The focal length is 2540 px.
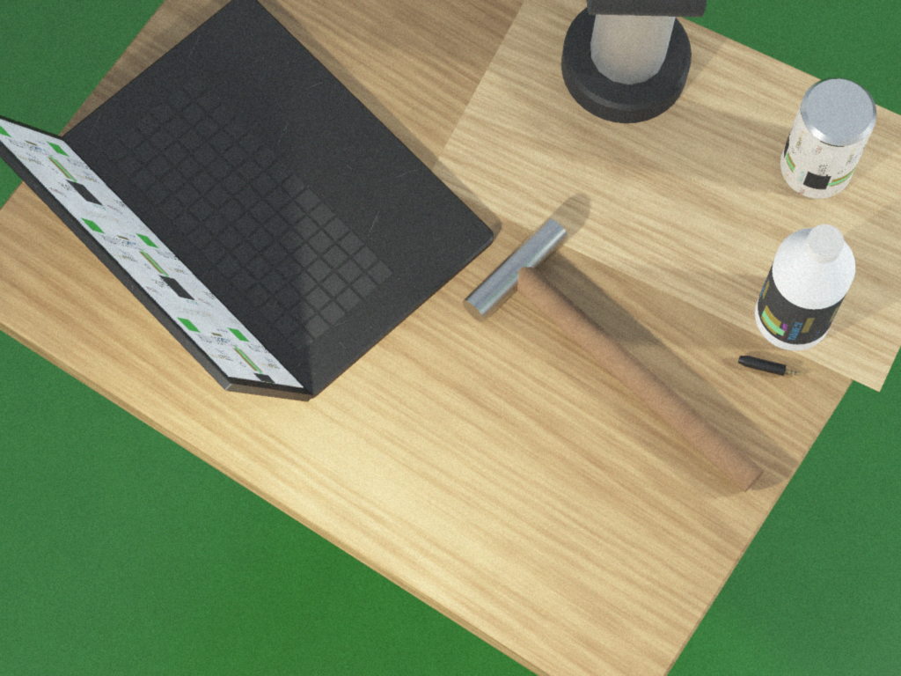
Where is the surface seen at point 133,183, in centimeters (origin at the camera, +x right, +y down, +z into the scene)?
(-28.4, -13.8, 226.8)

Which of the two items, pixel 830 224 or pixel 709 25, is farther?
pixel 709 25

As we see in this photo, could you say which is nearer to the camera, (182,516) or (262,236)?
(262,236)

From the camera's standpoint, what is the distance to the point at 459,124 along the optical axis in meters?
2.31

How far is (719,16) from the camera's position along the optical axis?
10.961 ft

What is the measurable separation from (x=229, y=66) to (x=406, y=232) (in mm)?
230

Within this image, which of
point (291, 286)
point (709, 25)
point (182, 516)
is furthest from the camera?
point (709, 25)

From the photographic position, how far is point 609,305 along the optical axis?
225.5cm

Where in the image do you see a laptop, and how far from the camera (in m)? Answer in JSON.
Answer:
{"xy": [252, 206], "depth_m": 2.264}

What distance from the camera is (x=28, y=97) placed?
10.707ft

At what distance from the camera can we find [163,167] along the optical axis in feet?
7.46

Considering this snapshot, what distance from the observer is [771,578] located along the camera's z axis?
10.078 ft

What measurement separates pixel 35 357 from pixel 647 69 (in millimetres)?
1137

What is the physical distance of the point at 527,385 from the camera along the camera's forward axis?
2.23 m

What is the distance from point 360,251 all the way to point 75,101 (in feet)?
3.65

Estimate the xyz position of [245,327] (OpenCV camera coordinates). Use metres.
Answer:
(-0.179, -0.009, 2.218)

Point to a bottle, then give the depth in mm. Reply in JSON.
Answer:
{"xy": [805, 288], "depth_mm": 2130}

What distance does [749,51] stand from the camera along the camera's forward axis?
7.709ft

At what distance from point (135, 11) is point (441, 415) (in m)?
1.27
